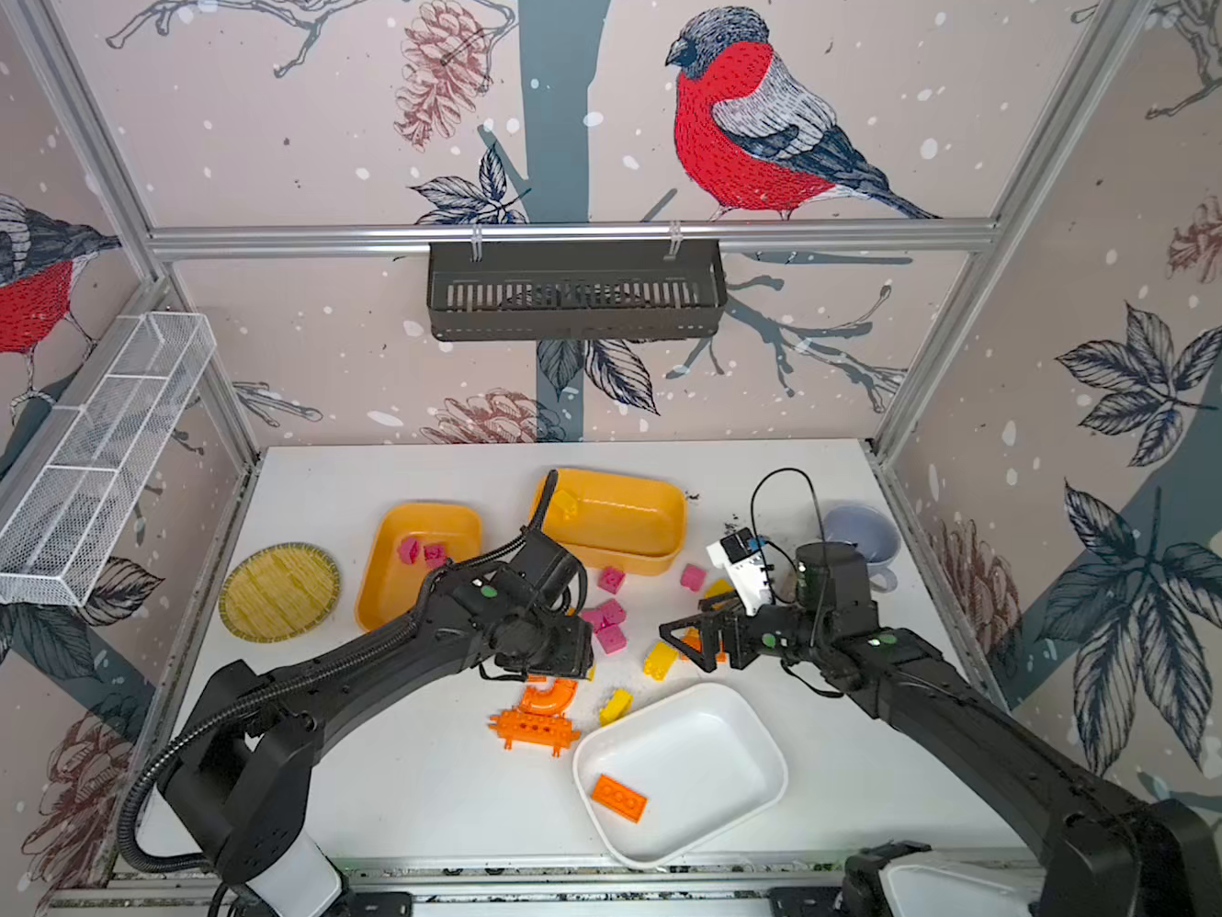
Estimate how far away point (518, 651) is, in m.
0.698
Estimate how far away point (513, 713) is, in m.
0.904
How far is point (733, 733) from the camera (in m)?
0.890
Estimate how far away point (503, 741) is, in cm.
88.9
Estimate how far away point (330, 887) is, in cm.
62.5
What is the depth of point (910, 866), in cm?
62.6
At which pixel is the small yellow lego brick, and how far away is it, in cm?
(616, 707), 90.1 cm
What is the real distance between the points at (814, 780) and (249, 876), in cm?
68.1
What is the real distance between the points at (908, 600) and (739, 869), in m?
0.503
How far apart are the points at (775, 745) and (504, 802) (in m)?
0.344
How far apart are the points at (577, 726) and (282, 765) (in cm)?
54.2
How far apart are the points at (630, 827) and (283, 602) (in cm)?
60.3
